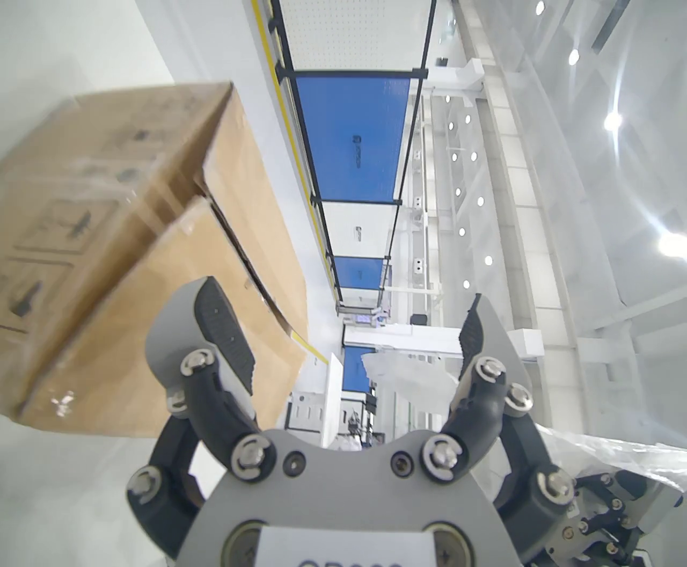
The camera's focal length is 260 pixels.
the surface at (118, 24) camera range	0.2 metres
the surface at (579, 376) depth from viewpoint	4.6 metres
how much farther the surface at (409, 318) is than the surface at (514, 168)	1.4 metres
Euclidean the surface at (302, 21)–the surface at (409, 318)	6.4 metres
